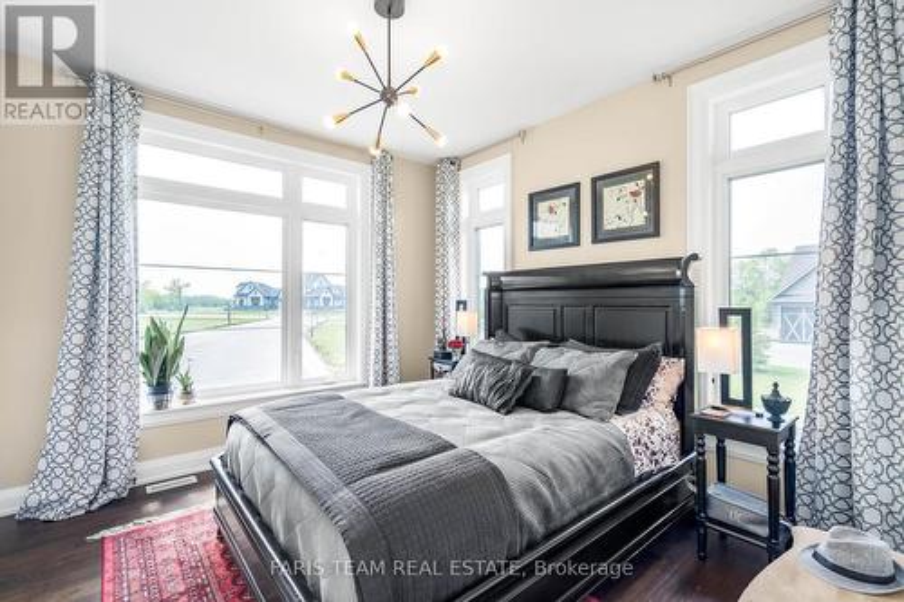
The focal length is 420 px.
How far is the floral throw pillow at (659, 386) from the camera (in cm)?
259.6
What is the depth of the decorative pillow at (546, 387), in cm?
252.7
